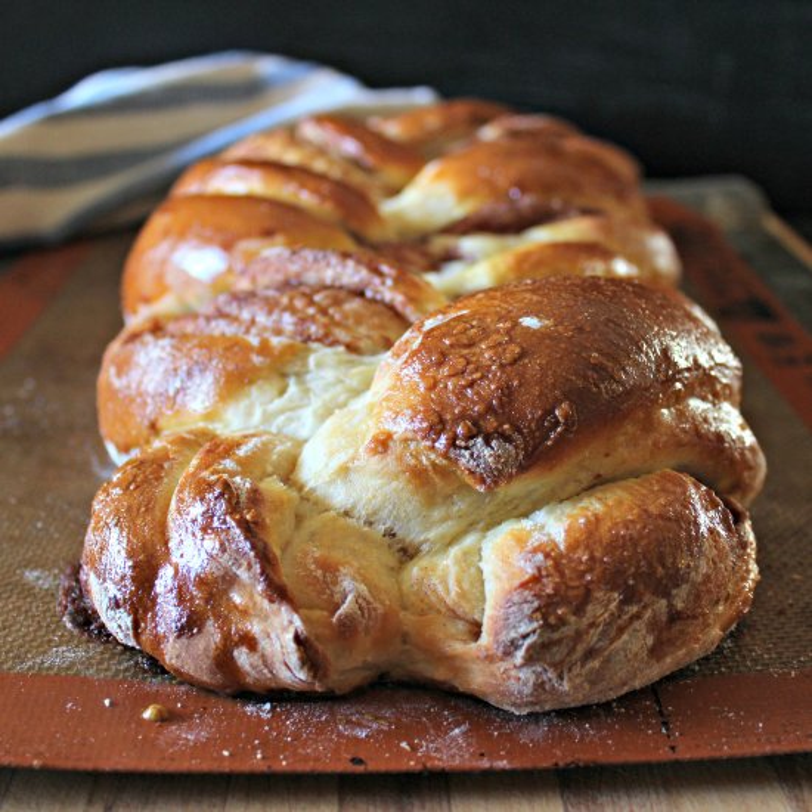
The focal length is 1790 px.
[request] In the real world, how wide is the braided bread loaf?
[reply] 15.0 cm
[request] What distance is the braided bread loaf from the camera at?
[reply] 39.1 cm
